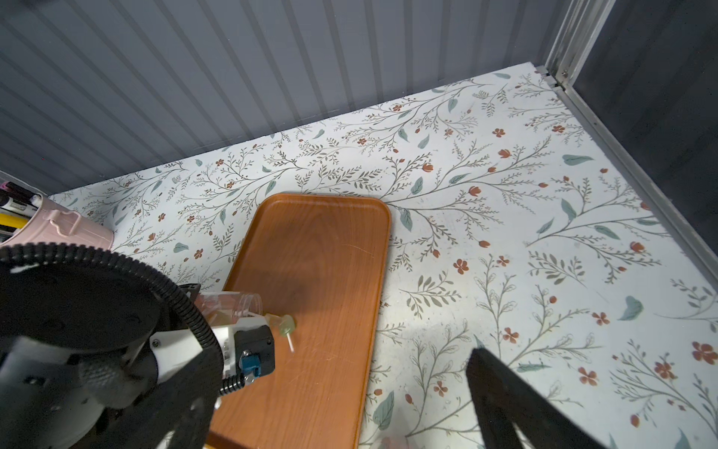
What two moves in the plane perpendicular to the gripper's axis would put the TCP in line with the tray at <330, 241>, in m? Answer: 0.027 m to the left; 0.098 m down.
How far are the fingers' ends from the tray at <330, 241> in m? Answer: Roughly 0.268 m.
